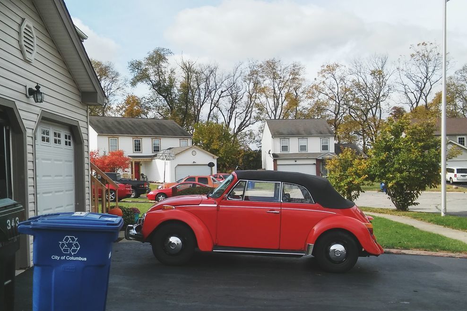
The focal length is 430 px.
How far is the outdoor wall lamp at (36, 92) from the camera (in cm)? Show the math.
Edge pixels: (37, 83), (37, 103)
Actual size ≈ 32.7 cm
Size in the image = 103 - 83 = 20 px
Depth = focal length * actual size / size in the image = 430 * 32.7 / 20 = 703.1 cm
